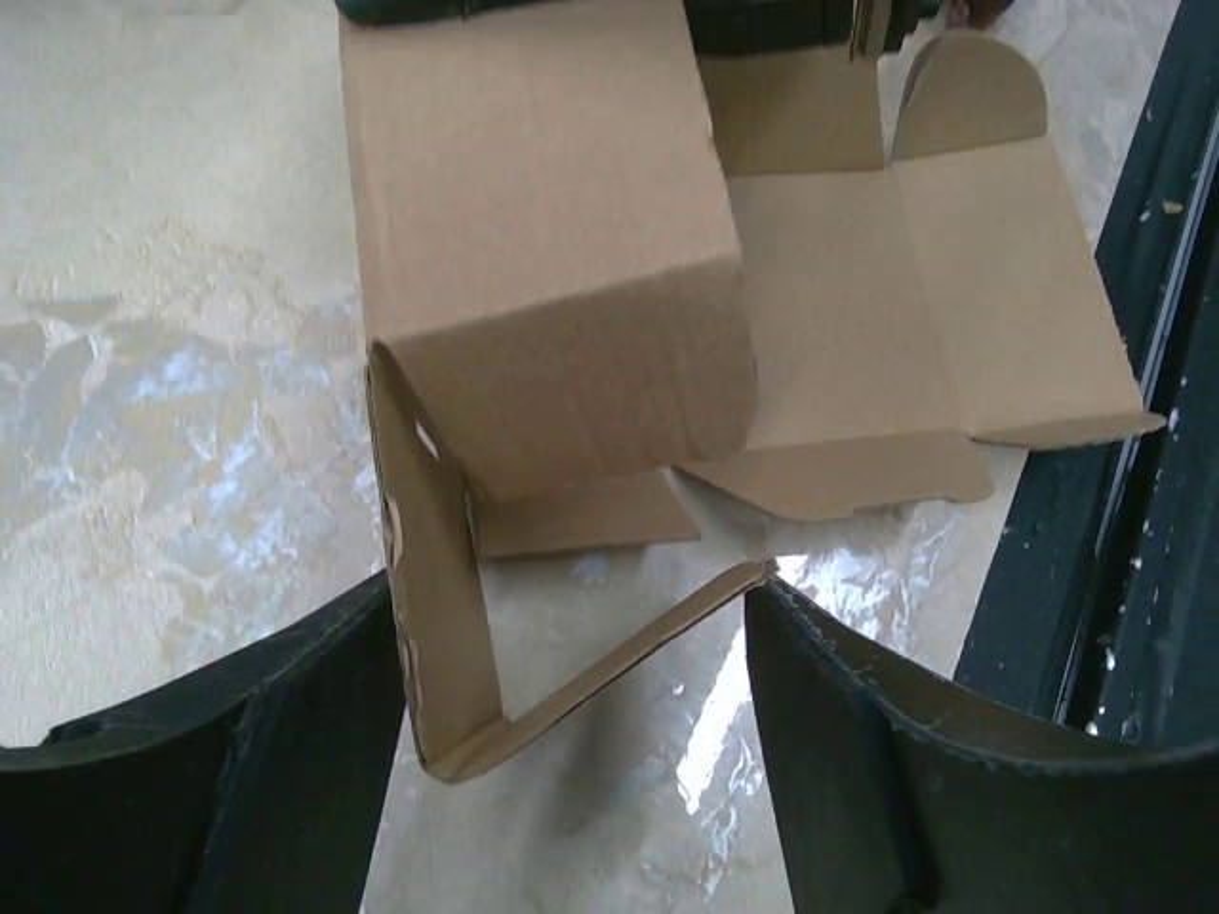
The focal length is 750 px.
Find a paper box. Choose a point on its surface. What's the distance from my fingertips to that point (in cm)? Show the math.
Where the fingertips would meet: pixel (580, 586), depth ≈ 14.8 cm
Paper box: pixel (553, 252), depth ≈ 11.3 cm
Forward = object depth − fingertip depth = 11.3 − 14.8 = -3.5 cm
Right of the fingertips ≈ -0.2 cm
Down from the fingertips ≈ -5.6 cm
Total distance = √(forward² + right² + down²) = √((-3.5)² + (-0.2)² + (-5.6)²) = 6.6 cm
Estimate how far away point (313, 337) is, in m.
0.22
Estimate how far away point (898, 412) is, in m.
0.23
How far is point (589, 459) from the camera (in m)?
0.14
